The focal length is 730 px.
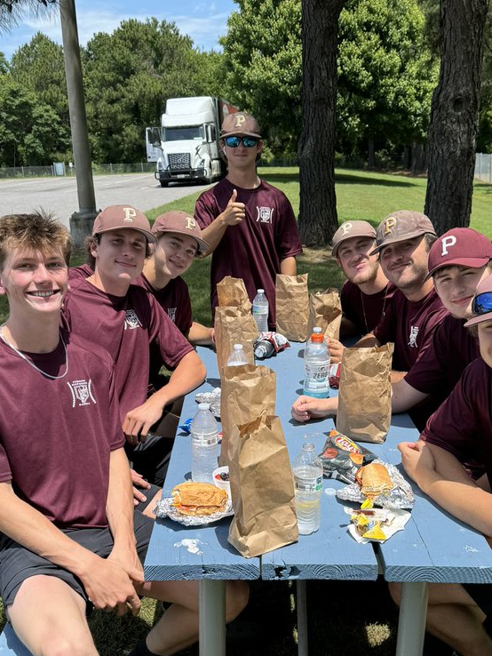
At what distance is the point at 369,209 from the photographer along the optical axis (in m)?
18.1

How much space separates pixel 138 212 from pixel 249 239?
63.6 inches

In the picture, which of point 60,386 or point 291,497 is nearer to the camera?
point 291,497

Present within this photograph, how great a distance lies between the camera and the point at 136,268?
3240 mm

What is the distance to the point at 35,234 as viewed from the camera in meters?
2.44

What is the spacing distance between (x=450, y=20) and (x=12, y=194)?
78.3ft

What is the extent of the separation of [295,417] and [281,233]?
2162 mm

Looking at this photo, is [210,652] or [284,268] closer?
[210,652]

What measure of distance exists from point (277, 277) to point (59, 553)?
2.54m

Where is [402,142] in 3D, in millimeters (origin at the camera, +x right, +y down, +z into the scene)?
(7080, -8297, 33402)

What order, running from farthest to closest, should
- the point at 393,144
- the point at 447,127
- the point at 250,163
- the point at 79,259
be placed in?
the point at 393,144 → the point at 79,259 → the point at 447,127 → the point at 250,163

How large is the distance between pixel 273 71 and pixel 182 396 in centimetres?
2702

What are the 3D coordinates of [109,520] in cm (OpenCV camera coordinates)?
(-47, 67, 249)

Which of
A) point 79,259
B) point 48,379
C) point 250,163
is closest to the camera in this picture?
point 48,379

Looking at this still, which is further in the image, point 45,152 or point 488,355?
point 45,152

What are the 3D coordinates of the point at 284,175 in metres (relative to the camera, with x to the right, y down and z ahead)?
(1.68, -6.54, 32.04)

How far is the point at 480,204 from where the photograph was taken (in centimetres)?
2247

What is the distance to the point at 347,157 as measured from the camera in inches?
1775

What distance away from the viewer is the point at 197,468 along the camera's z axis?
2.51m

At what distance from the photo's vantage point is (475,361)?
2.42 metres

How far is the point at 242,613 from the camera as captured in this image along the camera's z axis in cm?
309

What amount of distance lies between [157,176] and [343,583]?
27091 mm

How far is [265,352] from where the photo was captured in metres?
3.88
